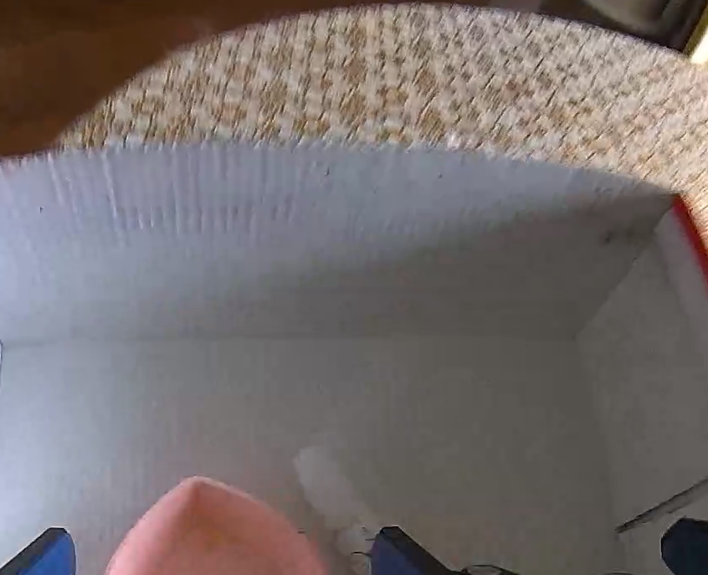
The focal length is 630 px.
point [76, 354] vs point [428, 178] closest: Point [428, 178]
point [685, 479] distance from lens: 21.2 cm
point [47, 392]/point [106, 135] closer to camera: Point [47, 392]
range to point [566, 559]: 24.0 cm
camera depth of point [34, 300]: 22.7 cm
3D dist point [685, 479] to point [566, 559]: 6.3 cm
